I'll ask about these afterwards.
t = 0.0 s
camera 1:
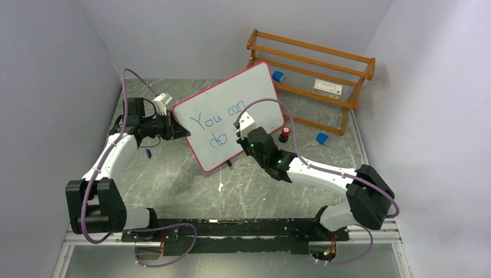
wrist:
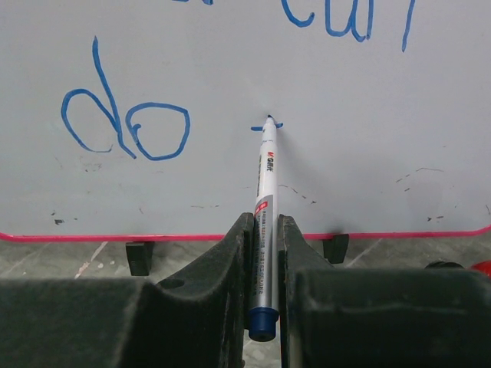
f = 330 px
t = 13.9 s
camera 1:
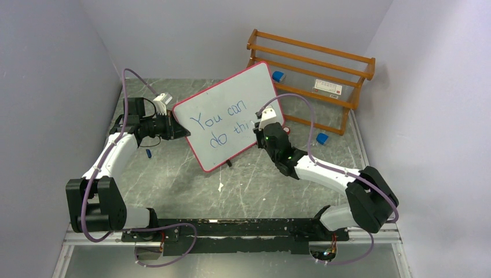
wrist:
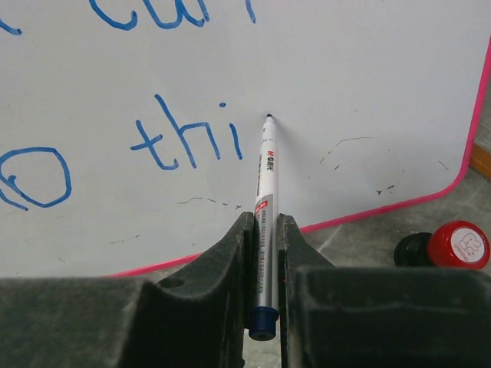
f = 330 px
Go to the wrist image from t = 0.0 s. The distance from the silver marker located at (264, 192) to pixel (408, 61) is twelve centimetres.
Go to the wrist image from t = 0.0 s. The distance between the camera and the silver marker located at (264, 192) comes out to fifteen centimetres.
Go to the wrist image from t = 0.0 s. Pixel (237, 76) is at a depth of nineteen centimetres.
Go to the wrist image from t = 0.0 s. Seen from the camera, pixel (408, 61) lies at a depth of nineteen centimetres.
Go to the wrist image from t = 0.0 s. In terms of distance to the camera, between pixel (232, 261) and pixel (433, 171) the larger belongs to pixel (433, 171).
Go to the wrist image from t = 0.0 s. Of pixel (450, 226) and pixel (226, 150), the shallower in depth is pixel (226, 150).
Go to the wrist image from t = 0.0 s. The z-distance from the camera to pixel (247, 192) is twenty-four centimetres.
